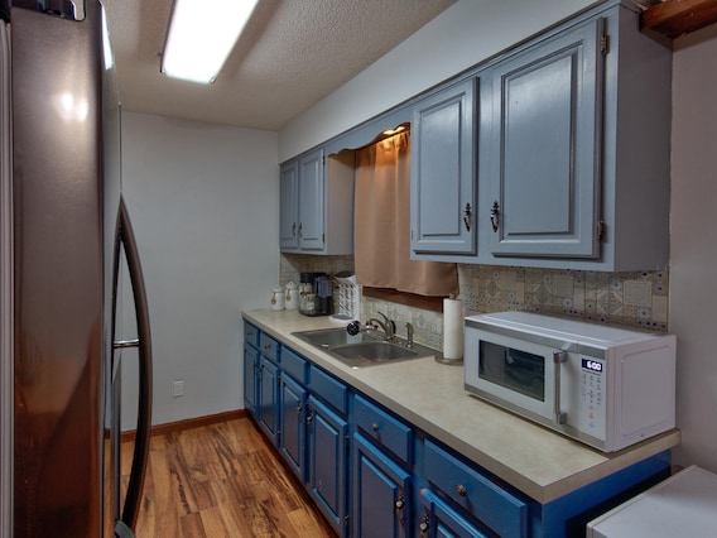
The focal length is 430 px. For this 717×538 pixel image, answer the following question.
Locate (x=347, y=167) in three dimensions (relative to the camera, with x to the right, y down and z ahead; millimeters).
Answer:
(-71, -670, 2863)

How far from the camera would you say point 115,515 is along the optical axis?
0.78 m

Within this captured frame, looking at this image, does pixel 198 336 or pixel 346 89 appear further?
pixel 198 336

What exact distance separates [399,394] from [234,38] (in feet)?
5.26

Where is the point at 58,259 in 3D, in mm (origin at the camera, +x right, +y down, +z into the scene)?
(-370, -12, 536)

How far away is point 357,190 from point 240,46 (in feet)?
3.55

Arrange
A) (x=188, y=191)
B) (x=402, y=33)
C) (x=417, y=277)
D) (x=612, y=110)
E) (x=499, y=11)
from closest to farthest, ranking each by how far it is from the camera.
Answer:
1. (x=612, y=110)
2. (x=499, y=11)
3. (x=402, y=33)
4. (x=417, y=277)
5. (x=188, y=191)

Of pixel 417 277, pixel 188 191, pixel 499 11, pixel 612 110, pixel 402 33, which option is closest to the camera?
pixel 612 110

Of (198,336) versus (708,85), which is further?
(198,336)

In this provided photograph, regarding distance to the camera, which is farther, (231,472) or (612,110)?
(231,472)

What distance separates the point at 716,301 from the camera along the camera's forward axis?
1229 mm

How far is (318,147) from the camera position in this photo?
2898mm

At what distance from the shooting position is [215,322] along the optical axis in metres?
3.43

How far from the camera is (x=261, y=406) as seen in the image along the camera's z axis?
3063 mm

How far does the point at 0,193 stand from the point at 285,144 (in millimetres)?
3047

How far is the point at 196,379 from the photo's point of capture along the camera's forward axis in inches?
133

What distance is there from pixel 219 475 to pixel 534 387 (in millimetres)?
2160

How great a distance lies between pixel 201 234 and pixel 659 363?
3.01 m

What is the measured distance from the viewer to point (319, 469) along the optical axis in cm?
216

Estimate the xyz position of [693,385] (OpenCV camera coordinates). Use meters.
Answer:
(0.99, 0.35, 1.28)

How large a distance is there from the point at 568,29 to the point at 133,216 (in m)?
2.88

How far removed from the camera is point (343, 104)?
2.52m

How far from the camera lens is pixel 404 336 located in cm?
256
